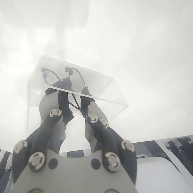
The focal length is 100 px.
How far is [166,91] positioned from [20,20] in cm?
20.2

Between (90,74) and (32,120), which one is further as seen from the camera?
(32,120)

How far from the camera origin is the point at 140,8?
88 mm

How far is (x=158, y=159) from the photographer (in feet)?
1.25

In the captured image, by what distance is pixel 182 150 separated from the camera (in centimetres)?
237.0

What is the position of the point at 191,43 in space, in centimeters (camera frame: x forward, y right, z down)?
(12.2, 9.3, -5.4)

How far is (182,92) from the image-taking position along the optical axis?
180 millimetres

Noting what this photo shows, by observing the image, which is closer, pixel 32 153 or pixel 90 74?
pixel 32 153

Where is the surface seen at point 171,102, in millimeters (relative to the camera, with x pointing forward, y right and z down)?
(196, 120, 10)

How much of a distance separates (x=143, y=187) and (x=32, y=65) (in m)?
0.43

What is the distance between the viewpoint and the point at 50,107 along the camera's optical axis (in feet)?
0.30

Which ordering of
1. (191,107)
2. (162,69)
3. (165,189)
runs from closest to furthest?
(162,69)
(191,107)
(165,189)

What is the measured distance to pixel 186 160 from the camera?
84.43 inches

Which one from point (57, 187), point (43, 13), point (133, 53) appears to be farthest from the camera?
point (133, 53)

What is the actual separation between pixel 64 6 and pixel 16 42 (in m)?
0.06

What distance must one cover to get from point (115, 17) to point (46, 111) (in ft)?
0.34

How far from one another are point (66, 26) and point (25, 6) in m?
0.03

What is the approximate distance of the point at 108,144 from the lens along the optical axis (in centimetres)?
7.4

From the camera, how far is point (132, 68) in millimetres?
129

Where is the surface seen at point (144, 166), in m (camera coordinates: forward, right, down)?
(0.362, 0.144, 0.223)

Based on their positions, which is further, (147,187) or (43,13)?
(147,187)

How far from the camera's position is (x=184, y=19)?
0.336ft

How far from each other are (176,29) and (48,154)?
152 millimetres
